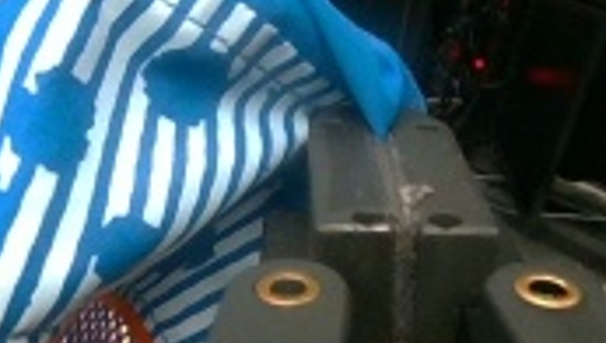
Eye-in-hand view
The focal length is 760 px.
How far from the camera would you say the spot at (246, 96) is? About 0.107 m
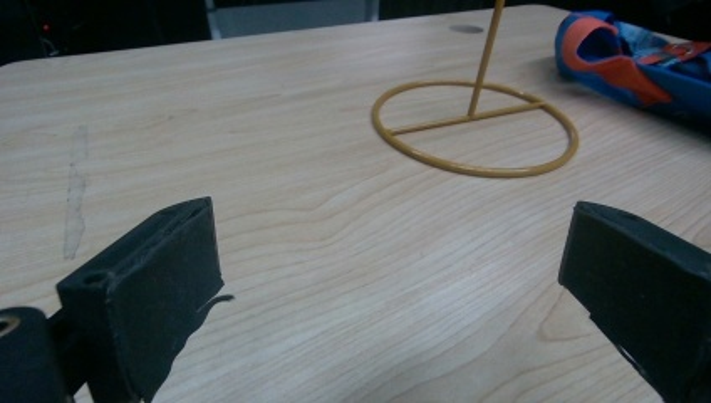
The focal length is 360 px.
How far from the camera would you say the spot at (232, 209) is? About 0.203 m
